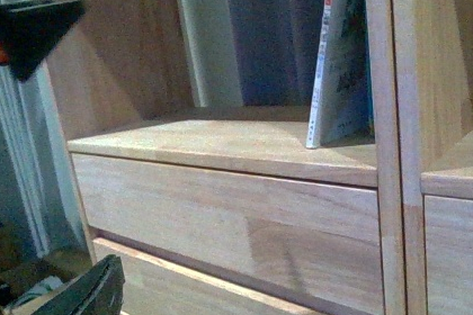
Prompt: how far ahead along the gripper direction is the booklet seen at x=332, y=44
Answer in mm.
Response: Approx. 371 millimetres.

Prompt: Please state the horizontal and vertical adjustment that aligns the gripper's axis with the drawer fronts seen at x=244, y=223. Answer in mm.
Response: It's 34 millimetres to the left and 252 millimetres down in the gripper's frame.

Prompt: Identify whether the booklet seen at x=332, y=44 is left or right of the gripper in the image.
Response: Easy: right.

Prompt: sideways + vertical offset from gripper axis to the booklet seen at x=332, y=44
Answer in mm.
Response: To center the booklet seen at x=332, y=44 on the tool axis, the gripper moves 57 millimetres to the right and 43 millimetres down.

